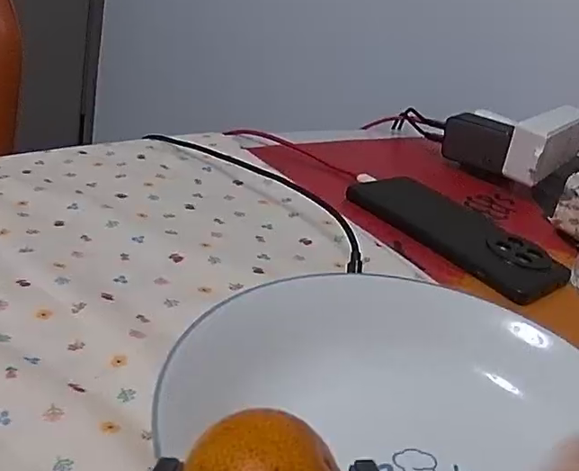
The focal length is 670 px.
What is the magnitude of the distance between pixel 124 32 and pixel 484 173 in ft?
4.564

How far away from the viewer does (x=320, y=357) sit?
0.290 meters

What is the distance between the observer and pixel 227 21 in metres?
1.382

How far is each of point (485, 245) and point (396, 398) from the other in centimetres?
20.5

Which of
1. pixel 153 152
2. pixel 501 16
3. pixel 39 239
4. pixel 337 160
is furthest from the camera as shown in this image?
pixel 501 16

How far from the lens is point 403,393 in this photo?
11.40 inches

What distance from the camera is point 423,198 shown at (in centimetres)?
51.6

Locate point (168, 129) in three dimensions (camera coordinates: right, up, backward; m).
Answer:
(-0.299, 0.268, -1.642)

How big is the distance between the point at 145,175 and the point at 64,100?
5.240 feet

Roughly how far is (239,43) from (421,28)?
18.86 inches

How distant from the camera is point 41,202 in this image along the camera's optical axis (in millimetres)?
415

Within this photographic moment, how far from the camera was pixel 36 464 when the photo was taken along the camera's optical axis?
0.225 meters

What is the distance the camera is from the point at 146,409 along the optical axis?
264 mm

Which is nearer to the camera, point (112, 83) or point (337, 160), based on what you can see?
point (337, 160)

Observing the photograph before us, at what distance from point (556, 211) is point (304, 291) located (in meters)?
0.329

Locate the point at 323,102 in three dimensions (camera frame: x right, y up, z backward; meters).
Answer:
(0.061, 0.242, -1.195)

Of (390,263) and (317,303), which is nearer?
(317,303)

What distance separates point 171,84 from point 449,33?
0.824 m

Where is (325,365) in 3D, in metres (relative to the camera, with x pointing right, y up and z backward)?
(0.016, -0.056, -0.289)

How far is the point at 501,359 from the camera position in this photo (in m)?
0.301

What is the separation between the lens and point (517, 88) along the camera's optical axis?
0.887 meters

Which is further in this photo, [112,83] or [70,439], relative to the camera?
[112,83]

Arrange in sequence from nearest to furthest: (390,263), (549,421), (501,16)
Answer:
(549,421) < (390,263) < (501,16)
